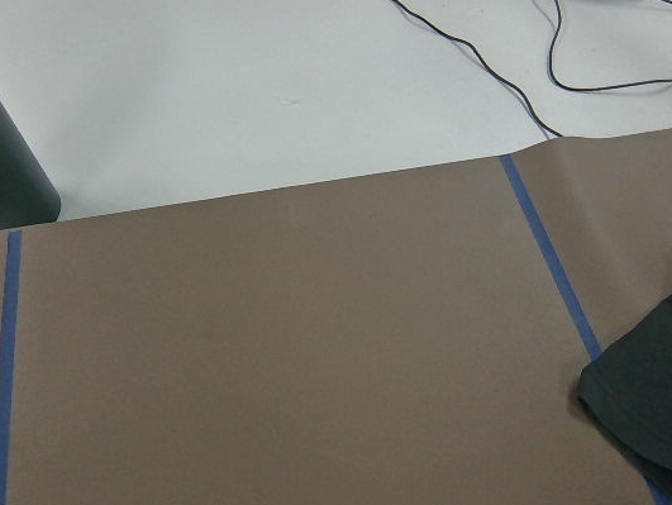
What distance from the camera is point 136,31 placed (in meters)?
0.727

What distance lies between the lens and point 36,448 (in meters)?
0.372

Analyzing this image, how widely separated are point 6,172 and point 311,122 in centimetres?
30.7

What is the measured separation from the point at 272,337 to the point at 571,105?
1.572ft

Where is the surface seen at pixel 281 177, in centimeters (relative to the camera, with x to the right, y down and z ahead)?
(-5.7, -7.8, 61.4)

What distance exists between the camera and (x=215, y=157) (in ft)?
2.054

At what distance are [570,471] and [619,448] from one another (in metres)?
0.039

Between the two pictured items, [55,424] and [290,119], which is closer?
[55,424]

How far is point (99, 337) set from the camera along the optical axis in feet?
1.352

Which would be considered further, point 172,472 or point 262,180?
point 262,180

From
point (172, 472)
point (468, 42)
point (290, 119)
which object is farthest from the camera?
point (468, 42)

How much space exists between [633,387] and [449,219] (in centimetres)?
17.9

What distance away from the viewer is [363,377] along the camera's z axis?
40.1 centimetres

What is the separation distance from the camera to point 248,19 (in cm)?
74.6

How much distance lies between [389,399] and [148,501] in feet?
0.536

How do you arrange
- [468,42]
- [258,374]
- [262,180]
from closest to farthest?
[258,374], [262,180], [468,42]

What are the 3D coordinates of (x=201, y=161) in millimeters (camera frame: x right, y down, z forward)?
(-141, -96, 622)

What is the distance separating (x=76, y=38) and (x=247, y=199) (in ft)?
1.319

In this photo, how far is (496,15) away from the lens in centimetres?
76.7

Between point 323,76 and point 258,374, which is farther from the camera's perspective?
point 323,76

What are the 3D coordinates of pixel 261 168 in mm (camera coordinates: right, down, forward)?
(-78, -87, 620)

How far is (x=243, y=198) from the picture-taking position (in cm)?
47.6

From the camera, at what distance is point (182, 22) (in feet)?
2.422
